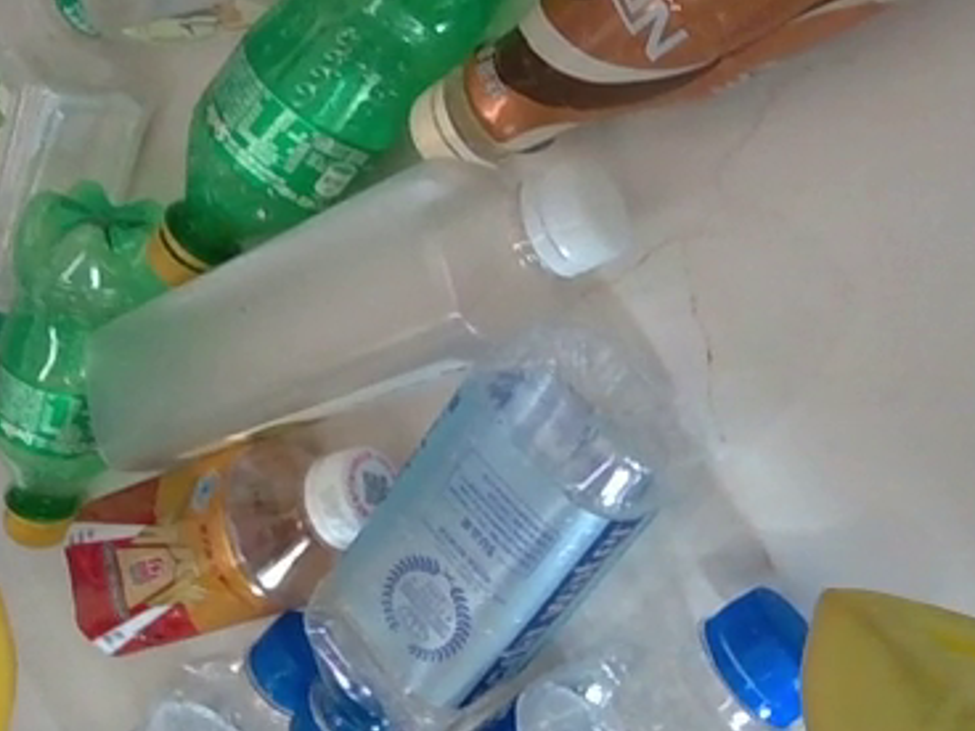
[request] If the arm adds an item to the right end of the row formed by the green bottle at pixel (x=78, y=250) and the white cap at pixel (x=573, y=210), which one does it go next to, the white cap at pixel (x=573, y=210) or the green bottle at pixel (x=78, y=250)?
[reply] The white cap
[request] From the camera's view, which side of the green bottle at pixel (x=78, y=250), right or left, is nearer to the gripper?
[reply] Right
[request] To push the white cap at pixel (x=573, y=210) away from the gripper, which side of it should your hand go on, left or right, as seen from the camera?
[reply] Left
